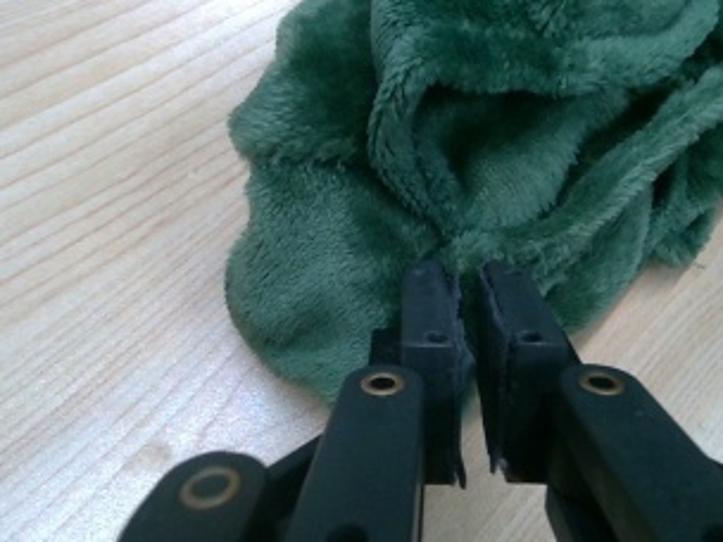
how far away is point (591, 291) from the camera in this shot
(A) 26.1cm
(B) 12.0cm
(B)
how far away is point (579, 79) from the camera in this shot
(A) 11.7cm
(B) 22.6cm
(A)
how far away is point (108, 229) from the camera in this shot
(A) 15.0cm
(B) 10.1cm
(A)
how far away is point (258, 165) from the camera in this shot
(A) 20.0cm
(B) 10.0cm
(B)
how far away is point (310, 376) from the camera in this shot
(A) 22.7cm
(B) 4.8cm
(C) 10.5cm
(C)
